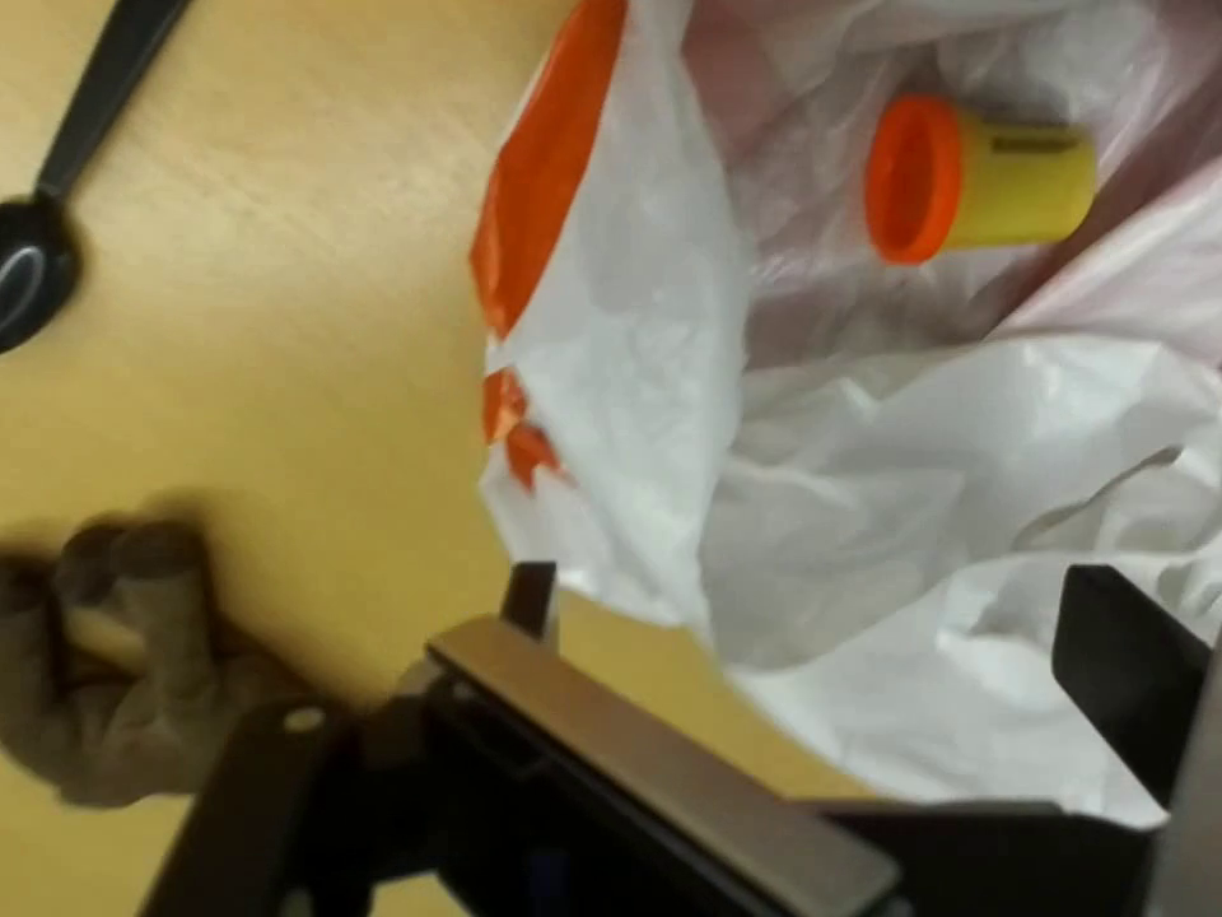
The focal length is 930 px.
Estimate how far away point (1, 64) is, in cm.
29.0
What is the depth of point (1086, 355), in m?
0.317
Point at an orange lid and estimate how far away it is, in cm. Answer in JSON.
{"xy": [915, 181], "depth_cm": 29.7}
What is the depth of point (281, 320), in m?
0.336
